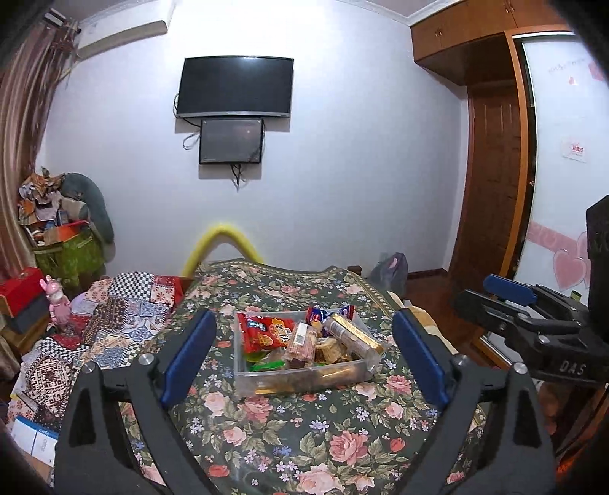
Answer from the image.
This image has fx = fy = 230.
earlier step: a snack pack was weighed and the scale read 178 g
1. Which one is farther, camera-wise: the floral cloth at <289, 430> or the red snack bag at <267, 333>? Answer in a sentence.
I think the red snack bag.
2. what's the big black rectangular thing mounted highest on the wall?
a tv
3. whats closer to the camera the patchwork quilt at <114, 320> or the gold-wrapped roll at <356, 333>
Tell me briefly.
The gold-wrapped roll.
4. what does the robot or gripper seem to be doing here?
it seems to be handling or sorting packaged snacks in a clear plastic bin.
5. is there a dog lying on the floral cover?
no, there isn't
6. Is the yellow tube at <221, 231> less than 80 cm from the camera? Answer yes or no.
no
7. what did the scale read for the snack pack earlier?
178 g
